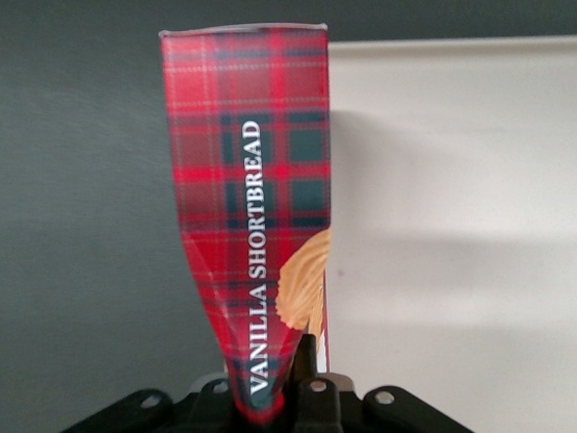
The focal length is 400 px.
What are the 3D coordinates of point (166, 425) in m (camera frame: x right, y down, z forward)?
(-0.032, 0.055, 0.107)

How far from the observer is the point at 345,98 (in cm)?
23.2

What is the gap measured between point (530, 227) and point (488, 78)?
0.299 ft

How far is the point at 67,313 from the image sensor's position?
245mm

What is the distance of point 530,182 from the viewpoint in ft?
0.76

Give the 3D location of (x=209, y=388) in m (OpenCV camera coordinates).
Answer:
(-0.023, 0.050, 0.117)

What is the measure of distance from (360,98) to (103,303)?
19.4cm

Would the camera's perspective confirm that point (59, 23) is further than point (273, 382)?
Yes

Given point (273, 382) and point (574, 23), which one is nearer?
point (273, 382)

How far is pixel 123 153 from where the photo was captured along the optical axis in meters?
0.24

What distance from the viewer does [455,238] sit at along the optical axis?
0.23 m

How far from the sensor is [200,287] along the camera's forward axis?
0.10 metres

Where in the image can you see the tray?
(490, 236)

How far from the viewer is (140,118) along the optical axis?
0.777ft

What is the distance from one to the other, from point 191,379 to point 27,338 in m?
0.10

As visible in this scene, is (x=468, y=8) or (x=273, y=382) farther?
(x=468, y=8)

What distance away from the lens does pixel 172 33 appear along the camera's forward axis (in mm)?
95
